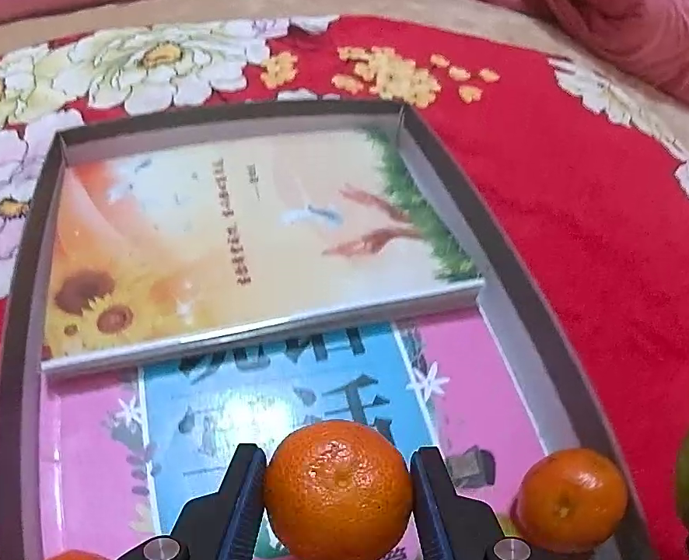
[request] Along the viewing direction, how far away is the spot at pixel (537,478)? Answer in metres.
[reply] roughly 0.151 m
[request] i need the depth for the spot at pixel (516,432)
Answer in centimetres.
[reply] roughly 19.1 cm
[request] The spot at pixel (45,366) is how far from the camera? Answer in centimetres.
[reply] roughly 16.5 cm
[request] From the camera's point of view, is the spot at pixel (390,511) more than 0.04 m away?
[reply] yes
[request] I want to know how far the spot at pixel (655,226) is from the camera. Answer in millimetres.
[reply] roughly 289 mm
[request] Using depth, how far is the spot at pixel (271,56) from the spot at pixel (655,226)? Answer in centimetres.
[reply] roughly 31.7 cm
